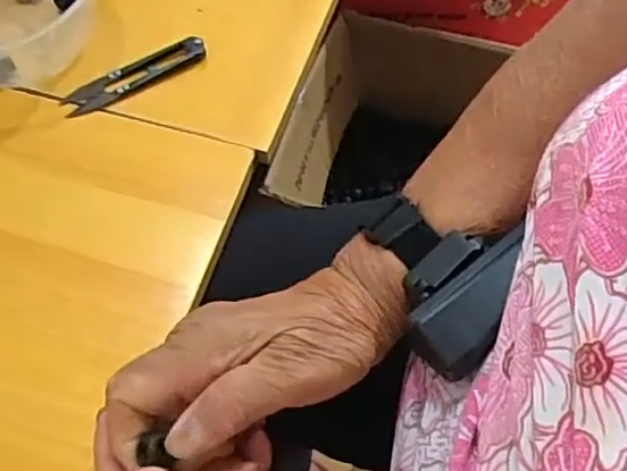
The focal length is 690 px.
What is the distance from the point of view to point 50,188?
425 millimetres

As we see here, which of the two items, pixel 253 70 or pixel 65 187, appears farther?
pixel 253 70

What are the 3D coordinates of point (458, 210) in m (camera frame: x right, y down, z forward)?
(0.065, -0.011, 0.308)

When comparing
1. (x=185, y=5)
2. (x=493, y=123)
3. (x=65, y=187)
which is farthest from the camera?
(x=185, y=5)

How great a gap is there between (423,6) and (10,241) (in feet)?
2.226

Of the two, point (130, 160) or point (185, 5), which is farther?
point (185, 5)

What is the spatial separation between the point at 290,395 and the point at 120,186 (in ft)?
0.685

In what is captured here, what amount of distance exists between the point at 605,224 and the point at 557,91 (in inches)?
4.64

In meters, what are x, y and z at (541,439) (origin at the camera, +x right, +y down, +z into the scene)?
(0.069, 0.062, 0.211)

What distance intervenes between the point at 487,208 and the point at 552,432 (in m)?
0.120

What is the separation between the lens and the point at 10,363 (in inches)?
14.89

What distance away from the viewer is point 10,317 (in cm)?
38.9

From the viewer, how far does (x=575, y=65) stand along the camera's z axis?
0.296 meters

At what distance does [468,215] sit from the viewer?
0.307 metres

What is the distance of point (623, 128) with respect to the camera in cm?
20.6

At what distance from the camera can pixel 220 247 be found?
1.359 ft

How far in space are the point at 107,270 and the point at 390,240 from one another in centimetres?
18.1

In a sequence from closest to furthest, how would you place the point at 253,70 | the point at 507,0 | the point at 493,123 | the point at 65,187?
the point at 493,123 < the point at 65,187 < the point at 253,70 < the point at 507,0

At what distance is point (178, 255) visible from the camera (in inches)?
16.12

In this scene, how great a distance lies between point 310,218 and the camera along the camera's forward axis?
1.433ft

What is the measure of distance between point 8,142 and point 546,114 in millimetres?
327

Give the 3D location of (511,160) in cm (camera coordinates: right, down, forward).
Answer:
(8.7, -3.3, 30.4)

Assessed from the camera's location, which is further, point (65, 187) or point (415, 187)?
point (65, 187)
